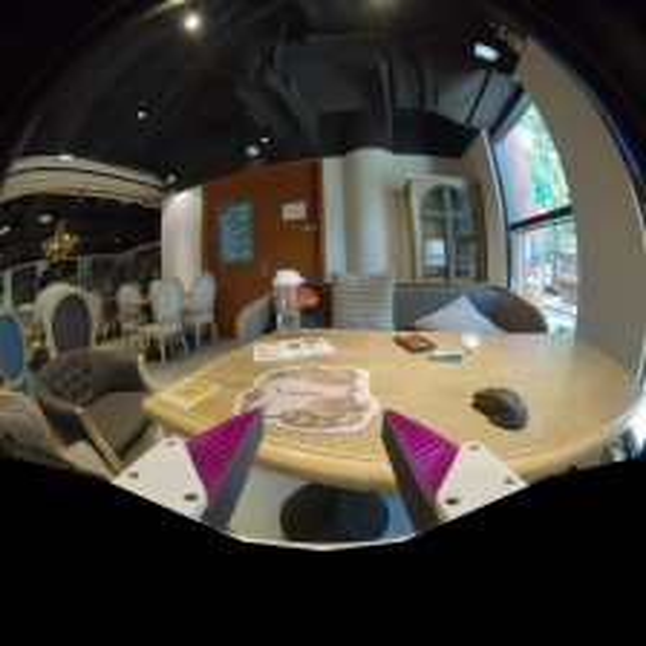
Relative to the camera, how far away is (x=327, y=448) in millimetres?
298

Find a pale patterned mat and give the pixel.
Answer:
[310, 399]

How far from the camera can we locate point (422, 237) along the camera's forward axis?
246.0 centimetres

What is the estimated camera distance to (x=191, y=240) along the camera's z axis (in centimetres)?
335.1

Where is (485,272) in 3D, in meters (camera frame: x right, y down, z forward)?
(1.817, -0.554, 2.360)

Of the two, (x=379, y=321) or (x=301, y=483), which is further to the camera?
(x=379, y=321)

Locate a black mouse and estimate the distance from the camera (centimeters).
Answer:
(500, 408), 29.0 centimeters

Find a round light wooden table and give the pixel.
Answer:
(549, 379)

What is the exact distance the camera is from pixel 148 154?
2.027 metres

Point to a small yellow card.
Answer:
(188, 390)

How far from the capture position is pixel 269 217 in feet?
10.395

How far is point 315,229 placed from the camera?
3.123 meters

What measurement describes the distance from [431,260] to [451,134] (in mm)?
1593

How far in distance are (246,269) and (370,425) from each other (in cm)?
343.1

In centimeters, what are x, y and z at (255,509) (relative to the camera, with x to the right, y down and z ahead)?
(-30.9, 84.7, 87.4)

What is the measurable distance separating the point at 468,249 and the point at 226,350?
3.279 m

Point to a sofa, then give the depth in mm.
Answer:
(434, 310), 1644 mm

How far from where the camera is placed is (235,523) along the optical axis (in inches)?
30.26

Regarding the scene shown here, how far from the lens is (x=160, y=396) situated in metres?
0.420

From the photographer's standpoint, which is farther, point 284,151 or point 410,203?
point 284,151

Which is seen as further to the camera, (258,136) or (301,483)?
(258,136)

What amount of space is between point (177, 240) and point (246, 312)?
2.938m
